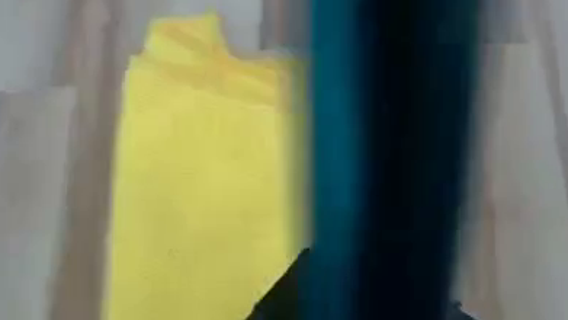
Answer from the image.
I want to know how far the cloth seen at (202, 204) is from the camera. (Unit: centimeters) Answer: Its depth is about 21.0 cm.
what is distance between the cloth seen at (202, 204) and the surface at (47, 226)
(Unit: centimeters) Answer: My estimate is 7.7 cm.
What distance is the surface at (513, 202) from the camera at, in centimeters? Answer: That's 19.8 cm.
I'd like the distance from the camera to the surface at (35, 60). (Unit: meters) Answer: Its depth is about 0.261 m.
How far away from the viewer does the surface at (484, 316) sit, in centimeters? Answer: About 18.2 cm.
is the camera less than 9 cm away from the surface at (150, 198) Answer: No.
